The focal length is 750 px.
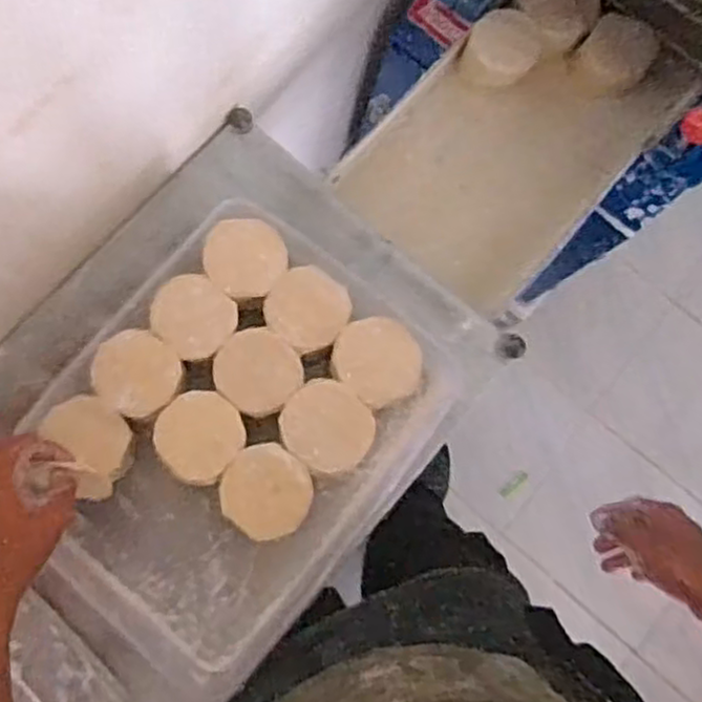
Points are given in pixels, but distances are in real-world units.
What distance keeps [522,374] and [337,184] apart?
0.852 m

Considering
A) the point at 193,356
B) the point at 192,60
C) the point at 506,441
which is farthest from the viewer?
the point at 506,441

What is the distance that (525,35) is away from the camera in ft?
2.749

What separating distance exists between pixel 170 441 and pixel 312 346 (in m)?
0.156

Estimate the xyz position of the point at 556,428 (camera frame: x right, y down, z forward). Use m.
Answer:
(0.393, 0.139, 1.593)

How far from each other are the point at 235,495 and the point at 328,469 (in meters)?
0.088

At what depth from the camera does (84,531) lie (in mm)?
697

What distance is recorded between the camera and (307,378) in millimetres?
700

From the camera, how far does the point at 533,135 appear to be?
0.858 m

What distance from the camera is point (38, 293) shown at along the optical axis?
70.9 cm

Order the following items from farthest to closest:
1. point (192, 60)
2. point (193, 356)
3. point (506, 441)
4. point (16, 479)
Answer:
1. point (506, 441)
2. point (193, 356)
3. point (192, 60)
4. point (16, 479)

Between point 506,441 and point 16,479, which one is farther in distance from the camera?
point 506,441

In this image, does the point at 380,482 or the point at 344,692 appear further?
the point at 380,482

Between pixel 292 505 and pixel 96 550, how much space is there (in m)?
0.198

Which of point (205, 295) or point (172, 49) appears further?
point (205, 295)

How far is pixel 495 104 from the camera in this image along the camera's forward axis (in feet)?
2.726

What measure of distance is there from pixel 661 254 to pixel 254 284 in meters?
1.209

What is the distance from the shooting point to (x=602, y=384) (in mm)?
1568

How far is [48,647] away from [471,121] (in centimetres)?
67.4

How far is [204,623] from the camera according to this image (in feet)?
2.281

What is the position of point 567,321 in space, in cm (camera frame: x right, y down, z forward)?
(41.0, -7.3, 154.6)

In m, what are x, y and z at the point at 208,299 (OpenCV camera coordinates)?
(-0.139, -0.052, 0.687)

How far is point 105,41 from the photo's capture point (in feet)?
1.584
